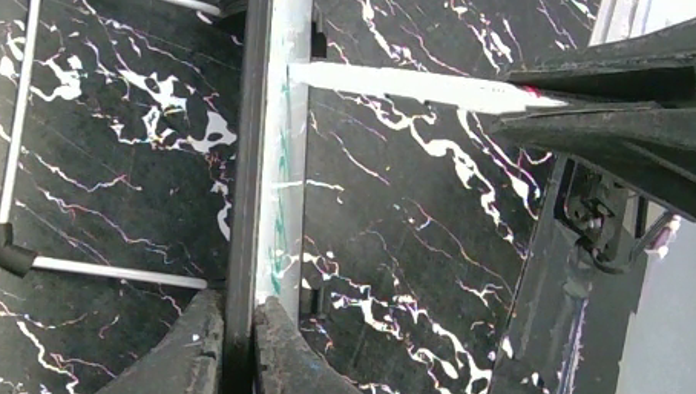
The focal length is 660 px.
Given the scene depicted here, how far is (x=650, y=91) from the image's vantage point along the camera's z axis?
21.9 centimetres

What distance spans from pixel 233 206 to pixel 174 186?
0.685ft

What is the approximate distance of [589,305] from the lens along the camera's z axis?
53.7 centimetres

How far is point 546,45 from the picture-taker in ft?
1.965

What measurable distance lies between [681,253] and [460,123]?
29.3 cm

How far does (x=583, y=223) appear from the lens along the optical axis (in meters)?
0.551

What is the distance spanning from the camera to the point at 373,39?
45.8 cm

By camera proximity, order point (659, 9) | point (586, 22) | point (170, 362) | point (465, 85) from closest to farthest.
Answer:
point (170, 362)
point (465, 85)
point (586, 22)
point (659, 9)

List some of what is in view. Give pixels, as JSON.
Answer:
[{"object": "wire stand", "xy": [20, 114]}]

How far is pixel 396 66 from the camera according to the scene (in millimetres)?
467

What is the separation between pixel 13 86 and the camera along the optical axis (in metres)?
0.289

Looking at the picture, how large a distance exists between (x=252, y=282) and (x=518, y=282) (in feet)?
1.282

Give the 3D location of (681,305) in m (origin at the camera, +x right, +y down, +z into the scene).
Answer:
(0.291, 0.097, 0.628)

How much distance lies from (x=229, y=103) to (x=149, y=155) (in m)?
0.061

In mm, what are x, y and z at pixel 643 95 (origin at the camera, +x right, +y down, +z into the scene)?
(90, -31, 221)

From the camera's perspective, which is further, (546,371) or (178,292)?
(546,371)

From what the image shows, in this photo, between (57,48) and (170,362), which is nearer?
(170,362)

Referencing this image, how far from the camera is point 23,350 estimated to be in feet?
0.859
